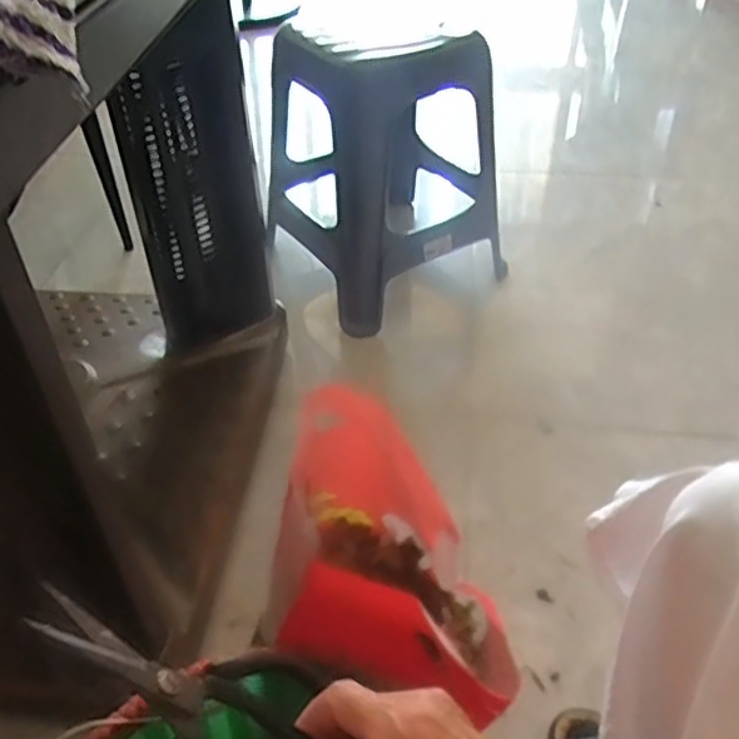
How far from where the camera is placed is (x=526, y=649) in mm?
858

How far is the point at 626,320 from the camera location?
49.85 inches

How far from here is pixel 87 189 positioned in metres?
1.520

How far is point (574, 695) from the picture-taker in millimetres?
825

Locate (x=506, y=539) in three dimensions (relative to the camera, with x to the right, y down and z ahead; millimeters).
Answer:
(176, 218, 974)

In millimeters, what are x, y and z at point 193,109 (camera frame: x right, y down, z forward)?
(-220, -324, 945)

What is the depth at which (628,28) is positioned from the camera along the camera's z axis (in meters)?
2.526

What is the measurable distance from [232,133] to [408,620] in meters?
0.745

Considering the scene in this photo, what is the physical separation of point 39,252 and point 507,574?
3.813ft

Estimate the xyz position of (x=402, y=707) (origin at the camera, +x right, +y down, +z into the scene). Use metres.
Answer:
(0.015, 0.153, 0.344)

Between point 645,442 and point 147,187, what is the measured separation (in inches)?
31.12

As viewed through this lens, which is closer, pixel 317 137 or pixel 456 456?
pixel 456 456

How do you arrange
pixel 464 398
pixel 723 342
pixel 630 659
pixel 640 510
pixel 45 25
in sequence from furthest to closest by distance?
pixel 723 342 → pixel 464 398 → pixel 640 510 → pixel 630 659 → pixel 45 25

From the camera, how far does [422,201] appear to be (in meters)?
1.652

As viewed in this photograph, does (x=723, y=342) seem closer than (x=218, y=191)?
No

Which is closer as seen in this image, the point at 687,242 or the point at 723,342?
the point at 723,342

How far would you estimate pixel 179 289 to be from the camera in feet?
3.481

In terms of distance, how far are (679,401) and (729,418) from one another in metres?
0.078

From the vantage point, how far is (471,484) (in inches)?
40.38

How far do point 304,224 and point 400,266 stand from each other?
18.0 centimetres

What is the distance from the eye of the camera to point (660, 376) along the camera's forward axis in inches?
48.92

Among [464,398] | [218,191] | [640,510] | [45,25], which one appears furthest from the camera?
[464,398]

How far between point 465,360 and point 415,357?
3.40 inches
